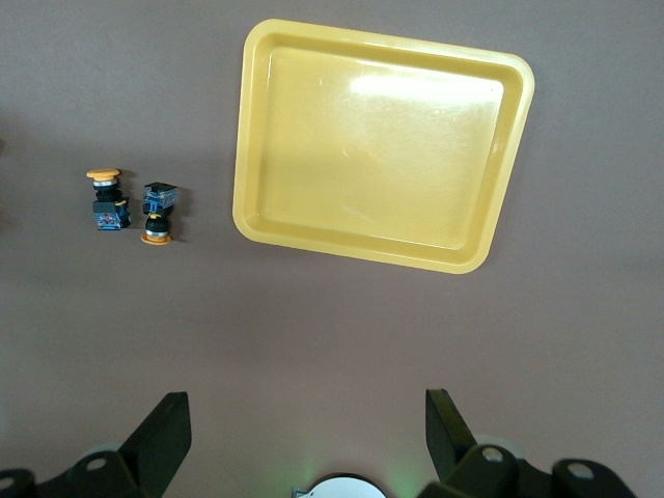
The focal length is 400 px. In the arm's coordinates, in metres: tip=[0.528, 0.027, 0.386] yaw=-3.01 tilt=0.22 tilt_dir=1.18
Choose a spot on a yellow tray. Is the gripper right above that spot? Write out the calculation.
Yellow tray: pixel (379, 139)
Where the gripper would land: (355, 207)
Offset right in the picture ≈ 0.030 m
Offset up in the picture ≈ 0.087 m
Picture right, in the arm's axes = (cos(yaw), sin(yaw)) = (cos(-3.01), sin(-3.01)) = (-0.991, -0.131)
Picture up, in the arm's axes = (-sin(yaw), cos(yaw)) = (0.131, -0.991)
Move = offset right × picture right + offset up × picture up = 0.030 × (-0.991, -0.131) + 0.087 × (0.131, -0.991) = (-0.018, -0.090) m
New position = tip + move = (0.528, 0.027) + (-0.018, -0.090) = (0.510, -0.063) m
Distance to move = √((-0.018)² + (-0.090)²) = 0.092 m
Lined up (within 0.02 m)? 0.092 ≥ 0.02, so no
